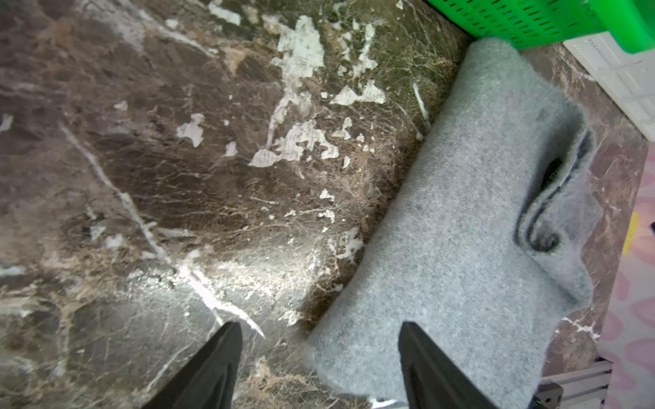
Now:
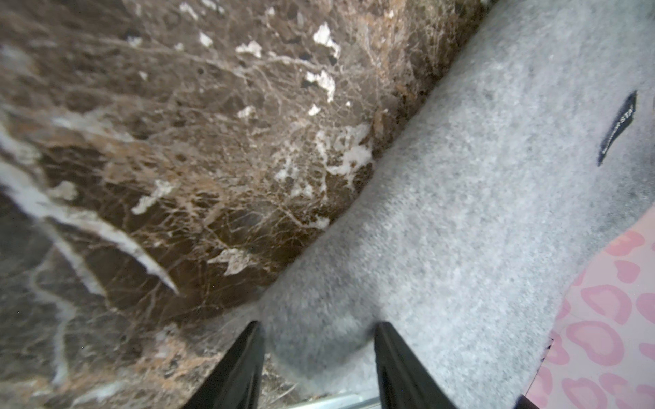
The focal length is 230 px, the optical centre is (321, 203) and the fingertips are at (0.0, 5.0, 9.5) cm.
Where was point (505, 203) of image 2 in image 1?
[450, 263]
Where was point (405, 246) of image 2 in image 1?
[382, 300]
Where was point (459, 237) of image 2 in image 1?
[418, 290]
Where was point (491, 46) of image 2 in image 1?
[419, 176]
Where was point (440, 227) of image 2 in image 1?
[403, 286]
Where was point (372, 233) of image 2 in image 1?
[362, 296]
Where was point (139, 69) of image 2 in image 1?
[247, 237]
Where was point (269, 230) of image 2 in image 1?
[308, 297]
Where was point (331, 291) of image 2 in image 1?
[344, 330]
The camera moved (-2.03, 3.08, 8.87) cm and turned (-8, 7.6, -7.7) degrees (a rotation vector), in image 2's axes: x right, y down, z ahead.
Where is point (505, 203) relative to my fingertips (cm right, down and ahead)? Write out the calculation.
In image 1: (450, 263)
Lens distortion: small
Without the rotation = (450, 263) rotated by (8, -7.6, 7.7) degrees = (403, 240)
Disparity in x = 403 - 505 = -102 px
Pixels from centre = 403 - 321 = 82 px
Depth = (focal length * move right - pixels from centre * move ahead) / disparity = (230 * (-2.03) - 82 * 8.87) / (-102) = (-466.9 - 727.34) / (-102) = -1194.24 / (-102) = 11.7 cm
Right of the camera = (x - centre x) * depth / focal length = (505 - 321) * 11.7 / 230 = 9.4 cm
Down from the camera = (y - centre y) * depth / focal length = (203 - 203) * 11.7 / 230 = 0.0 cm
From the fingertips = (right, down, depth) - fingertips = (9.4, 0.0, 11.7) - (0.0, 5.0, 9.5) = (9.4, -5.0, 2.2) cm
Would the fingertips close on that exact spot? no
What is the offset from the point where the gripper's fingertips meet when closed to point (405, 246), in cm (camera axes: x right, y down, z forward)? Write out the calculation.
In image 1: (382, 300)
Lens distortion: small
Without the rotation = (382, 300) rotated by (8, -7.6, 7.7) degrees = (338, 267)
Disparity in x = 338 - 405 = -67 px
Pixels from centre = 338 - 321 = 17 px
Depth = (focal length * move right - pixels from centre * move ahead) / disparity = (230 * (-2.03) - 17 * 8.87) / (-67) = (-466.9 - 150.79) / (-67) = -617.69 / (-67) = 9.2 cm
Right of the camera = (x - centre x) * depth / focal length = (405 - 321) * 9.2 / 230 = 3.4 cm
Down from the camera = (y - centre y) * depth / focal length = (246 - 203) * 9.2 / 230 = 1.7 cm
From the fingertips = (right, down, depth) - fingertips = (3.4, 1.7, 9.2) - (0.0, 5.0, 9.5) = (3.4, -3.3, -0.3) cm
Would the fingertips close on that exact spot? no
